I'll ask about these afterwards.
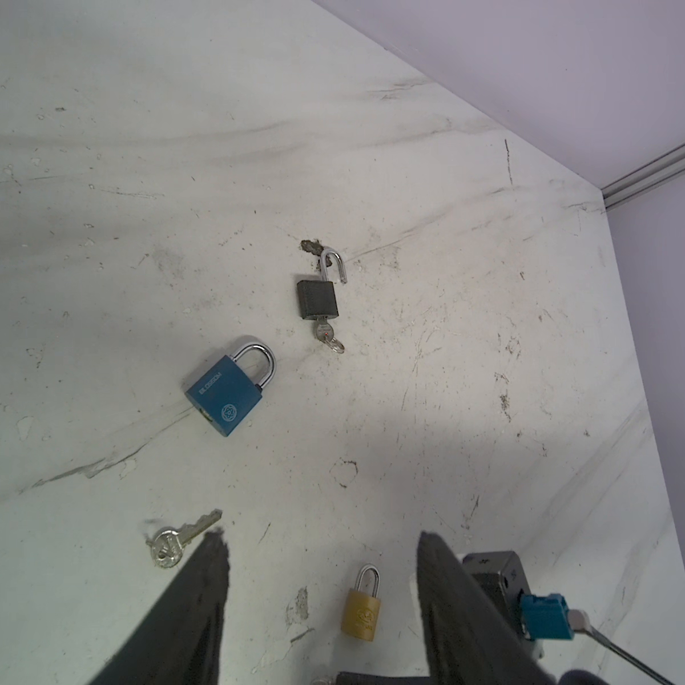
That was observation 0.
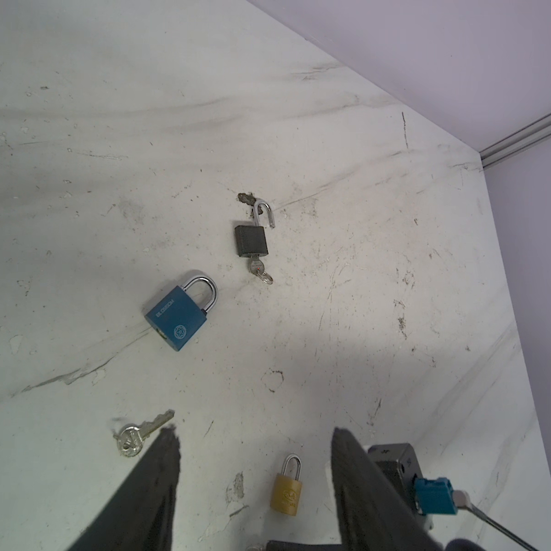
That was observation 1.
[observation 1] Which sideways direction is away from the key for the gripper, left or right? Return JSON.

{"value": "right"}

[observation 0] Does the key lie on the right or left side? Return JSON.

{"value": "left"}

